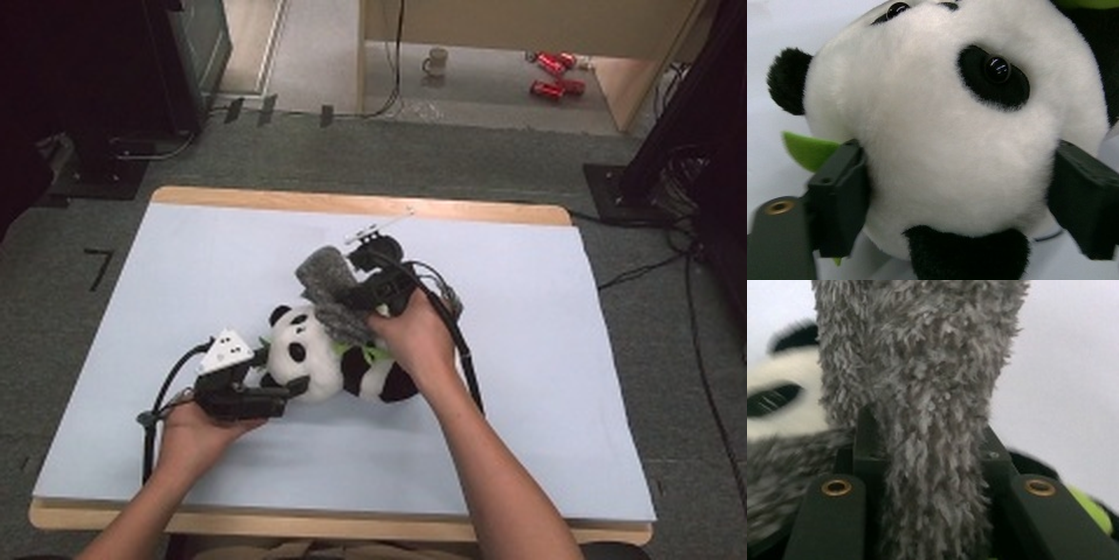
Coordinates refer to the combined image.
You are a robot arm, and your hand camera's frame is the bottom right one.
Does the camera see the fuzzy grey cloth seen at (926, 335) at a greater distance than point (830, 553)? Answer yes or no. yes
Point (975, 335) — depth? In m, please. 0.08 m.
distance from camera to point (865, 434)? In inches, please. Estimated at 3 in.
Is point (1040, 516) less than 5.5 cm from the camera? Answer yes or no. no
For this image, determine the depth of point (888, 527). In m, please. Maybe 0.08 m.
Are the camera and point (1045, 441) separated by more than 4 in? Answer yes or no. yes
